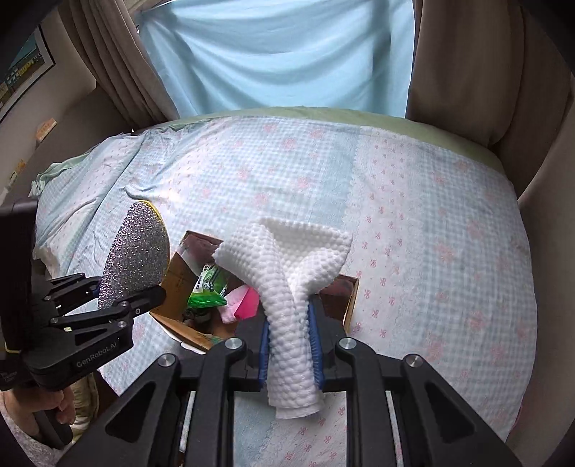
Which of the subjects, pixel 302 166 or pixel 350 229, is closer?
pixel 350 229

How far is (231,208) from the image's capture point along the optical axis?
0.519m

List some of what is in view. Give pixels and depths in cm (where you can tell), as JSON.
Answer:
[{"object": "light blue sheet", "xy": [280, 54]}, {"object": "white dimpled cloth", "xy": [288, 280]}, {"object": "green wipes packet", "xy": [207, 287], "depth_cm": 36.5}, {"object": "pink pouch", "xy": [248, 300], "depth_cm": 34.7}, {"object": "beige curtain", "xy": [467, 65]}]

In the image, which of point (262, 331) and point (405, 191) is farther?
point (405, 191)

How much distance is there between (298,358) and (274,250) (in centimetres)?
5.9

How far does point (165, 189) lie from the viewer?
0.616 m

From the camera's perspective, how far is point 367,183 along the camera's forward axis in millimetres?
478

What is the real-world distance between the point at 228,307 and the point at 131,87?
1227mm

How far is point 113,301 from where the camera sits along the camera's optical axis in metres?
0.130

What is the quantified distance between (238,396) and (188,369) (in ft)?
1.134

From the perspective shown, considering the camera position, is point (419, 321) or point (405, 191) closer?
point (419, 321)

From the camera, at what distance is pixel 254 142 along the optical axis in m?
0.625

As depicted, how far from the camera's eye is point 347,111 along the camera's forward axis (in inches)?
25.01

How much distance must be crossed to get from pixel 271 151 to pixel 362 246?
1.233 ft

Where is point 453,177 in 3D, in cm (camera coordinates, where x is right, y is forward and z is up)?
(43.8, 44.2, 18.3)

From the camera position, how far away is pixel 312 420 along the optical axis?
28.5 centimetres

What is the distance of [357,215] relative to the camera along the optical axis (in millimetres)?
449

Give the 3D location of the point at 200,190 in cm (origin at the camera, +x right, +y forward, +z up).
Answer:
(-24.7, 57.4, 15.7)
